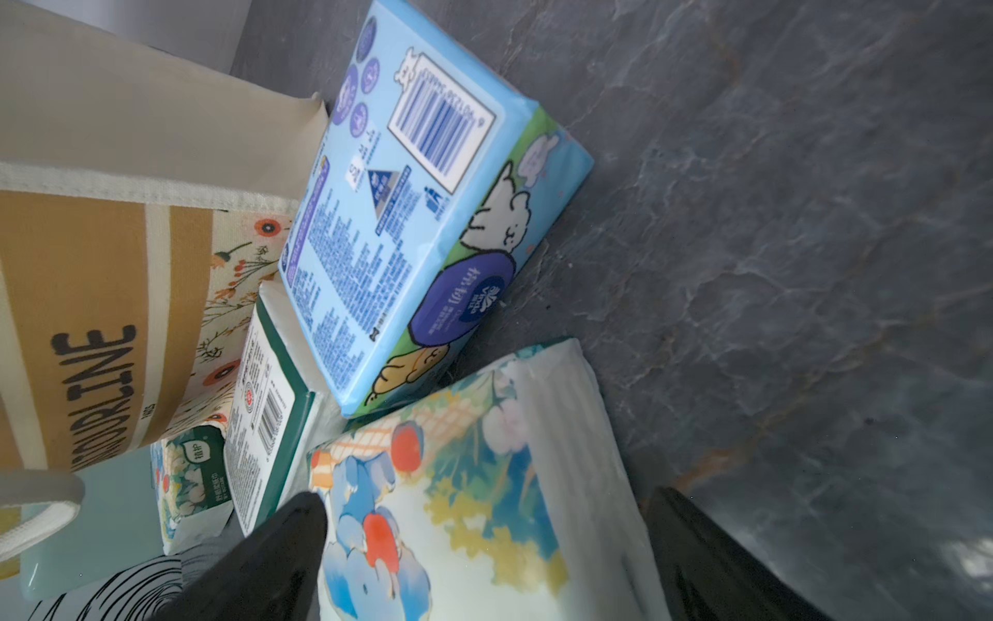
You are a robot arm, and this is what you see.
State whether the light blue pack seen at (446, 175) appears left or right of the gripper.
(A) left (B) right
(A) left
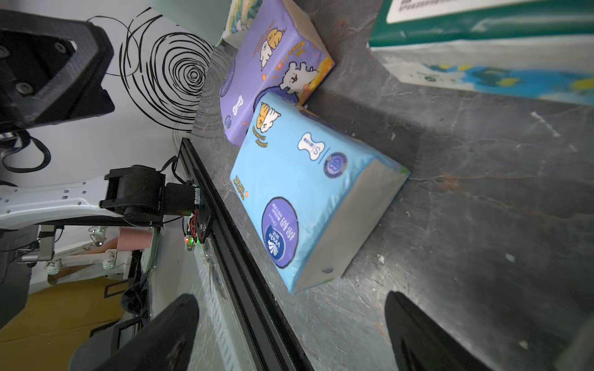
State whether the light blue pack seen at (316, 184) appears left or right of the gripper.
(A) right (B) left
(A) right
